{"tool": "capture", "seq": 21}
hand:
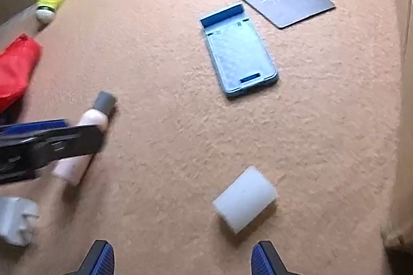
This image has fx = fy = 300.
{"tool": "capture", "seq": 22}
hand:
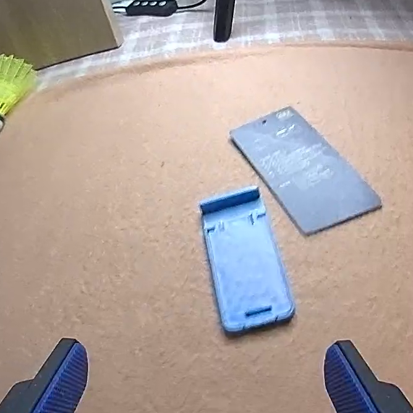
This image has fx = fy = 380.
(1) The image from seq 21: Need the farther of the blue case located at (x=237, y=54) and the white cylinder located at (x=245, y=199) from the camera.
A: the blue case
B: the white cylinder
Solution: A
